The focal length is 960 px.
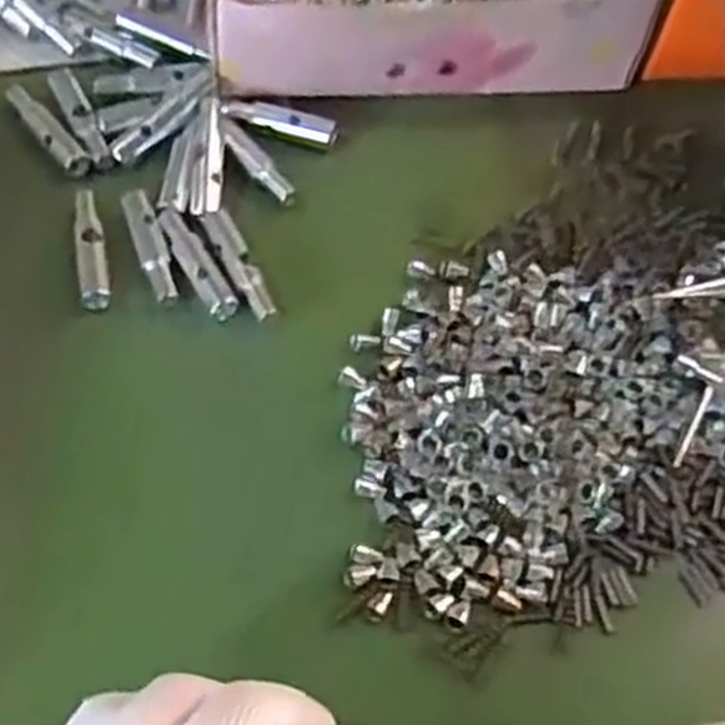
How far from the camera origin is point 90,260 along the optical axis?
0.365m

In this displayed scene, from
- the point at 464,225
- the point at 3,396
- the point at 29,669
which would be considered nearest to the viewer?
the point at 29,669

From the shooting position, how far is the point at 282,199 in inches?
15.12

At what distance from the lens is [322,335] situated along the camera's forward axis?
0.360m

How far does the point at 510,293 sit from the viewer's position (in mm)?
367

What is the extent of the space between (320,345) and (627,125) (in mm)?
165

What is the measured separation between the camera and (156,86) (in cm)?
40.2

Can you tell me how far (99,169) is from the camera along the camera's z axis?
38.9 centimetres

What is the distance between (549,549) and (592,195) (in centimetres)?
15.1

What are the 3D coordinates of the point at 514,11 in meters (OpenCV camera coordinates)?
(0.057, -0.134, 0.378)

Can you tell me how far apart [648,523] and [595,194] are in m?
0.139

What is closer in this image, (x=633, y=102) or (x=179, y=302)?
(x=179, y=302)

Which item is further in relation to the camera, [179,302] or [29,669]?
[179,302]

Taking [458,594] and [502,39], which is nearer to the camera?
[458,594]

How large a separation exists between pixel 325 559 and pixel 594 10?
0.233 metres

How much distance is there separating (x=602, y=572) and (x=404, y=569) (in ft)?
0.212

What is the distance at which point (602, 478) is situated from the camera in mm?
331

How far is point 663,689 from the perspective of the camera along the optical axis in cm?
30.6

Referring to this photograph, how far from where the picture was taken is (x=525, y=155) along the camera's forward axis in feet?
1.329

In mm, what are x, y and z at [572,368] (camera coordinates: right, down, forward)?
(75, 3, 350)

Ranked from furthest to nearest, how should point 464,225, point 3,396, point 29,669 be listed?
point 464,225
point 3,396
point 29,669

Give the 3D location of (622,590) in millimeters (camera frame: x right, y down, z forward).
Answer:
(84, 75, 318)

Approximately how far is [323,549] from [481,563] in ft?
0.172
